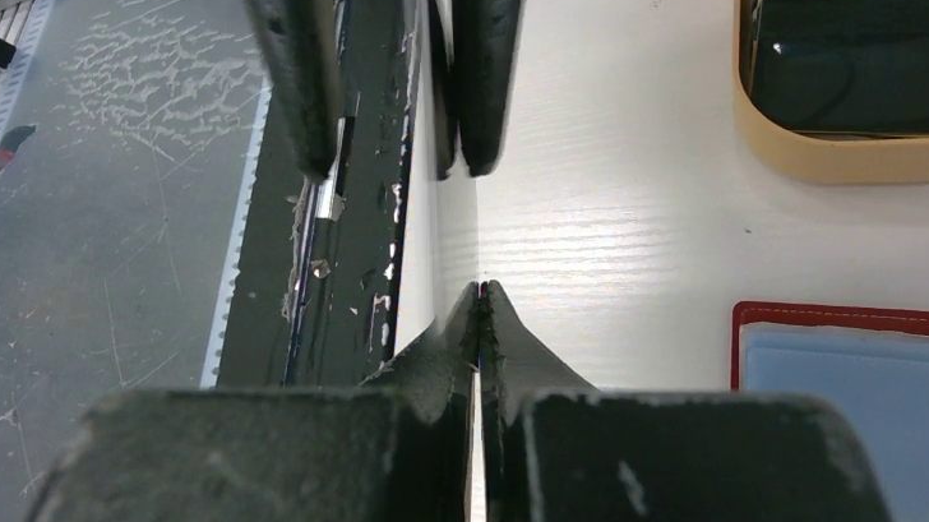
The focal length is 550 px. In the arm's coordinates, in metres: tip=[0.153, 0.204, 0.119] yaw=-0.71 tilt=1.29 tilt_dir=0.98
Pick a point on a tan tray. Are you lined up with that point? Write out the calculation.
Tan tray: at (897, 161)
Where the gripper would land if lowered vertically: (575, 351)
Error right in the image ≈ 0.128 m
Error up in the image ≈ 0.055 m
Image right, in the arm's axes = (cos(yaw), sin(yaw)) = (cos(-0.71), sin(-0.71)) = (0.758, -0.652)
Image up, in the arm's axes = (-sin(yaw), cos(yaw)) = (0.652, 0.758)
Move = error right * image right + error up * image up = 0.128 * (0.758, -0.652) + 0.055 * (0.652, 0.758) = (0.133, -0.042) m
Goal = tip + move = (0.153, 0.204) + (0.133, -0.042) = (0.286, 0.162) m
Length of the move = sqrt(0.133^2 + (-0.042)^2) = 0.139 m
Lined up (within 0.02 m)? 0.139 >= 0.02, so no
